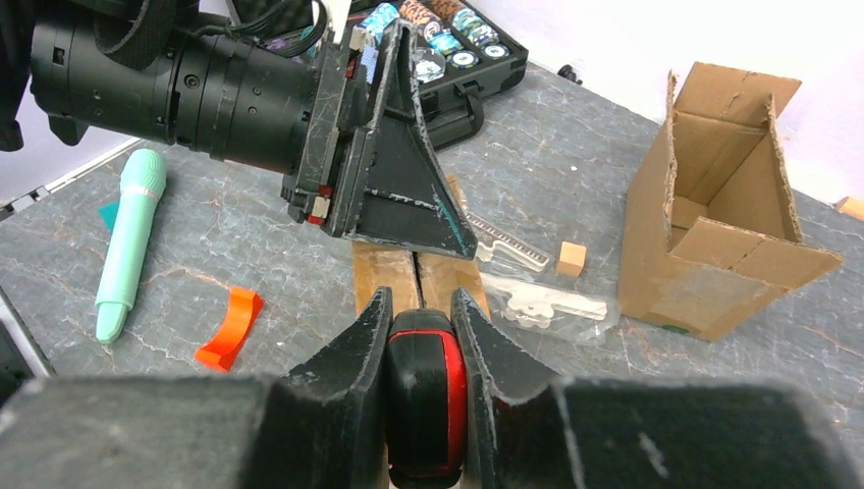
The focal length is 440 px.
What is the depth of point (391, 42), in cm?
18.8
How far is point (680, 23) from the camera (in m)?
0.532
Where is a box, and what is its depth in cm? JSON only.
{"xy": [715, 254], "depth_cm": 32.2}
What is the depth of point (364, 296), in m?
0.273
